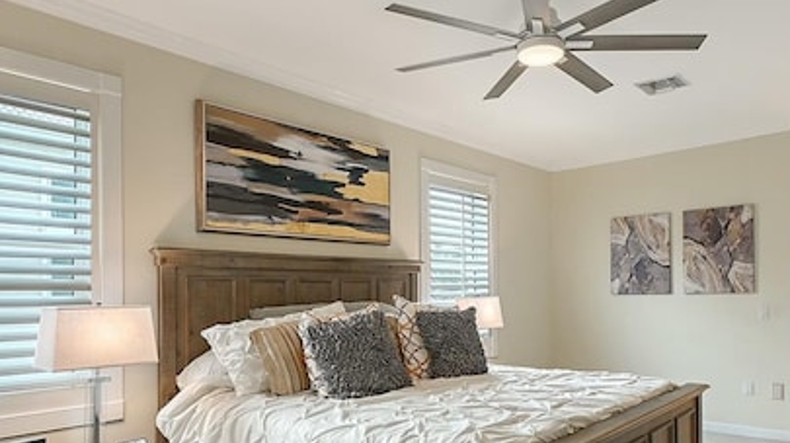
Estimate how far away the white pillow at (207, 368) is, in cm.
294.4
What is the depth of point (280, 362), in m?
2.787
